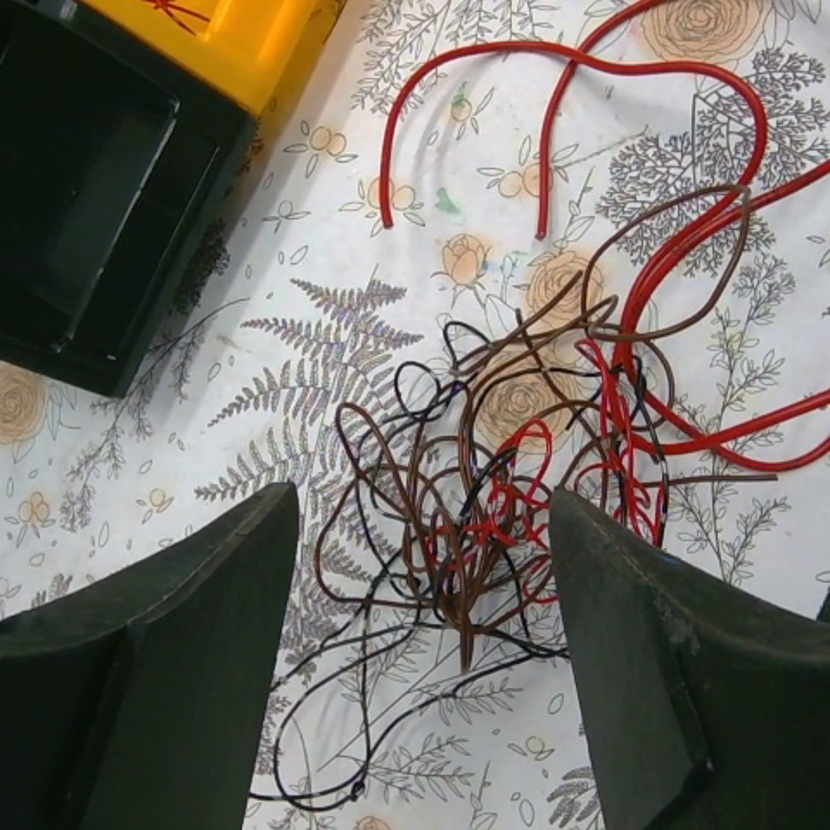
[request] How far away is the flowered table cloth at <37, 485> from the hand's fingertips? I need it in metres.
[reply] 0.235 metres
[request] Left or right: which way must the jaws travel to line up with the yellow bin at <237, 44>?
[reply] left
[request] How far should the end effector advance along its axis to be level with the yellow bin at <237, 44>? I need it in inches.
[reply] 6.8 inches
